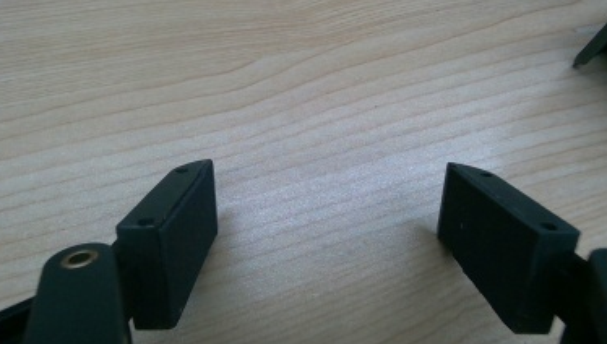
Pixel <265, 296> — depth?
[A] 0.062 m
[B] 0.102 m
[B]
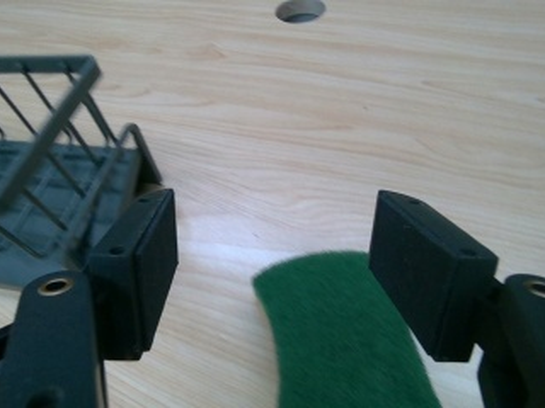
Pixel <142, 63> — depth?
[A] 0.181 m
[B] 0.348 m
[B]
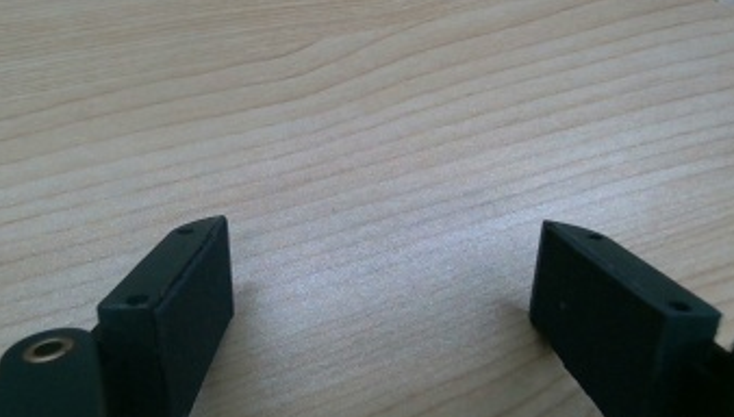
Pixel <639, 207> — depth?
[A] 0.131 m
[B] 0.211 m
[A]
